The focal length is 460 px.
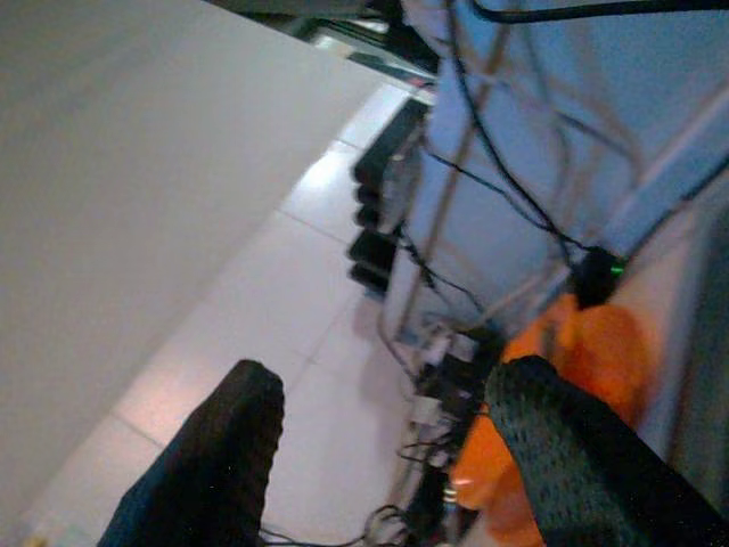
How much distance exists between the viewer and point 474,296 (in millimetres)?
683

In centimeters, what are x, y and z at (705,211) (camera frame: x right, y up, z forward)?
(25.8, 4.3, 34.4)

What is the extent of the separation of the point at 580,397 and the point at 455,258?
1.868 ft

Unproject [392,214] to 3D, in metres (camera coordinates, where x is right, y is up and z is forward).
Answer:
(0.032, 0.061, 0.526)

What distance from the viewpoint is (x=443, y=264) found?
26.35 inches

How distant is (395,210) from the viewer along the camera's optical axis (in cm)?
52.4

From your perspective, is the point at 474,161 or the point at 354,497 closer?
the point at 474,161

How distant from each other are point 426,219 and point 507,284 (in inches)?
5.75

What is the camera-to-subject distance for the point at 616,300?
42.4 centimetres

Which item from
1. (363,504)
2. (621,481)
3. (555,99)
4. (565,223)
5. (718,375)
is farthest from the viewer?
(363,504)

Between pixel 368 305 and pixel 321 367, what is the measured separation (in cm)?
16.0

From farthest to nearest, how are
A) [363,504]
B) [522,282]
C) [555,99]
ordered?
1. [363,504]
2. [522,282]
3. [555,99]

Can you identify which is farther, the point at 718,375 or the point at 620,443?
the point at 718,375

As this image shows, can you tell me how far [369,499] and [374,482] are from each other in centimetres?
2.8

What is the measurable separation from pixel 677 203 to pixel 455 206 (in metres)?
0.230

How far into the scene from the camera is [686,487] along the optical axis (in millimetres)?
63

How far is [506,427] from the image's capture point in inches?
3.69

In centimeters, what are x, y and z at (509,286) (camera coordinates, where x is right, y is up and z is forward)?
(19.3, -2.5, 60.9)

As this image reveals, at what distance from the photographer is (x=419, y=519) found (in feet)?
1.819

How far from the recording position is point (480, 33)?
1.143 ft

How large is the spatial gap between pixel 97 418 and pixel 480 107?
86.4 cm

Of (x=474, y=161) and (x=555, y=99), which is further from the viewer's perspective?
(x=474, y=161)

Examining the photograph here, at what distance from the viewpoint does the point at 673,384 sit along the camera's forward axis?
11.04 inches
